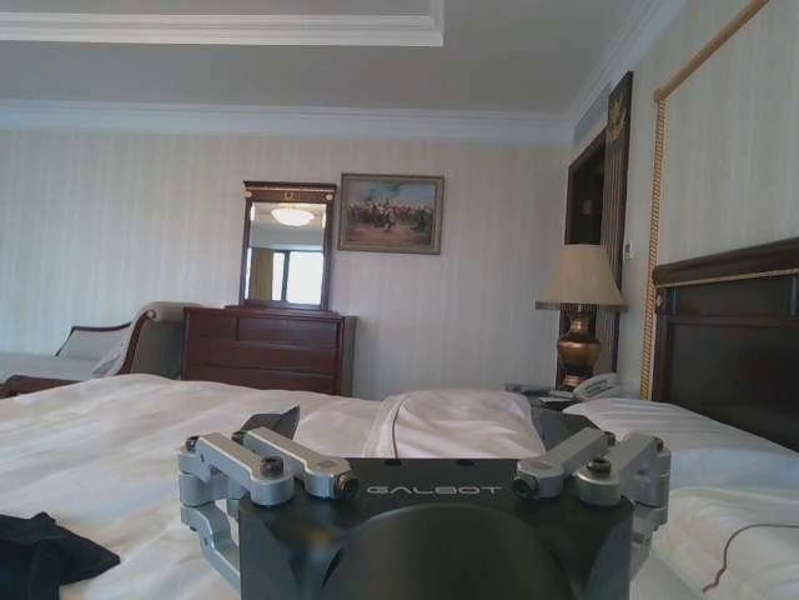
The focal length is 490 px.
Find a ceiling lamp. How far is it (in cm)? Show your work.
Location: (295, 218)
Endpoints: (274, 216), (313, 216)
Apparent span = 313 - 274 = 39 px
True span ~ 31.2 cm
Distance = focal length * true span / apparent span = 490 * 31.2 / 39 = 392.0 cm
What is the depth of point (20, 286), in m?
3.957
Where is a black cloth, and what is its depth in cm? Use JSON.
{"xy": [43, 556], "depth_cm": 57.7}
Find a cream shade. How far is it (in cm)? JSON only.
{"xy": [581, 280], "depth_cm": 227.7}
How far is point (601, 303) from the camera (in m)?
2.226
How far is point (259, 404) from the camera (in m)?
1.516
